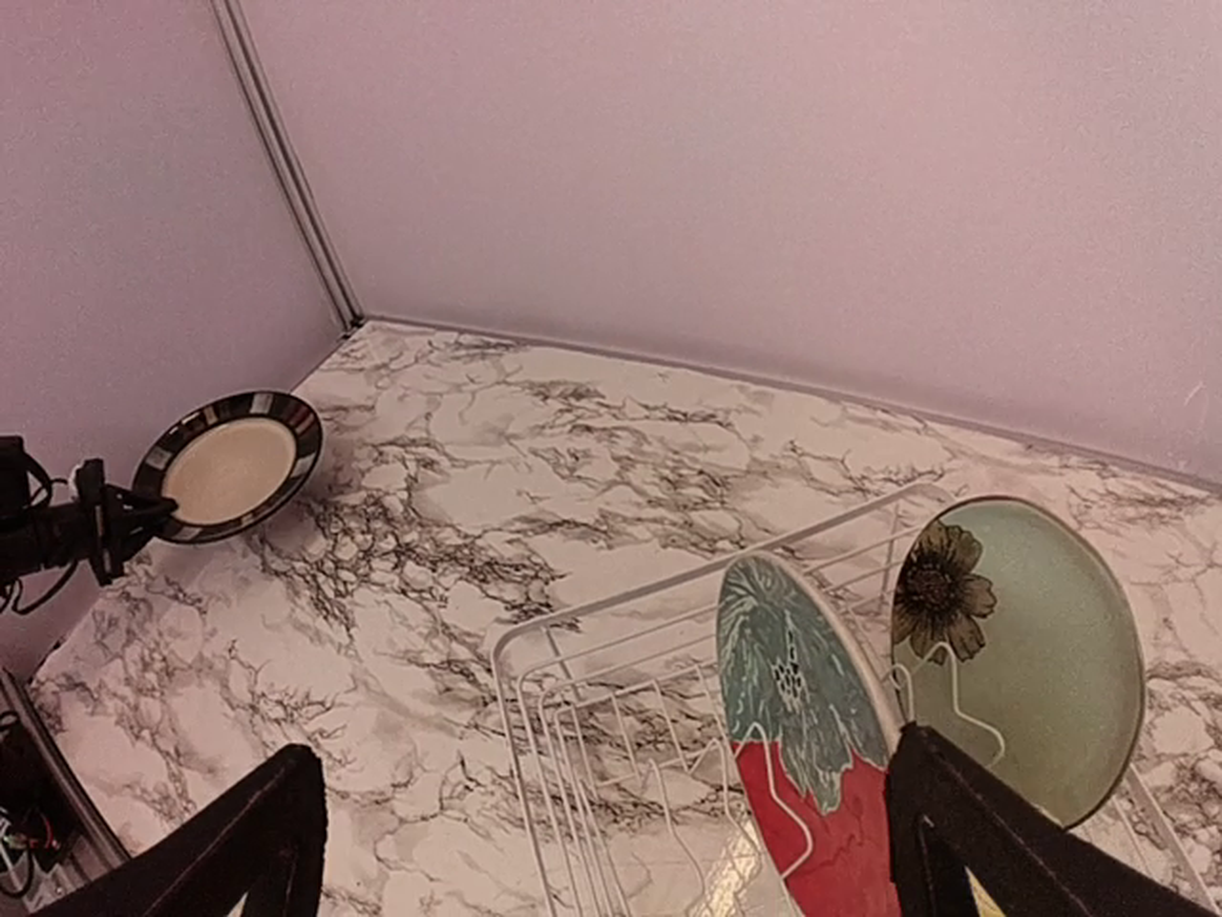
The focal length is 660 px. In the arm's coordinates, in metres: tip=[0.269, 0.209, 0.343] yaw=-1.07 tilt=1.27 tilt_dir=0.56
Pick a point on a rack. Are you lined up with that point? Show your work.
Rack: at (608, 688)
Going straight down, the gripper lands: below the image
Gap right in the image: about -0.050 m
Gap up in the image: about 0.184 m
Image right, in the arm's axes = (cos(yaw), sin(yaw)) = (cos(-1.07), sin(-1.07)) = (0.480, -0.877)
Image up, in the arm's axes = (-sin(yaw), cos(yaw)) = (0.877, 0.480)
Move = gap right * image right + gap up * image up = -0.050 * (0.480, -0.877) + 0.184 * (0.877, 0.480) = (0.137, 0.132) m
Goal = tip + move = (0.269, 0.209) + (0.137, 0.132) = (0.406, 0.341) m
Length of the move = sqrt(0.137^2 + 0.132^2) = 0.190 m
Lined up (within 0.02 m)? 0.190 >= 0.02, so no
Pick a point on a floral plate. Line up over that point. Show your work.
Floral plate: at (999, 583)
Going straight down, the gripper lands: below the image
Gap right in the image: about 0.193 m
Gap up in the image: about 0.146 m
Image right, in the arm's axes = (cos(yaw), sin(yaw)) = (cos(-1.07), sin(-1.07)) = (0.480, -0.877)
Image up, in the arm's axes = (-sin(yaw), cos(yaw)) = (0.877, 0.480)
Move = gap right * image right + gap up * image up = 0.193 * (0.480, -0.877) + 0.146 * (0.877, 0.480) = (0.221, -0.099) m
Goal = tip + move = (0.269, 0.209) + (0.221, -0.099) = (0.490, 0.110) m
Length of the move = sqrt(0.221^2 + (-0.099)^2) = 0.242 m
Already lined up (within 0.02 m)? 0.242 >= 0.02, so no
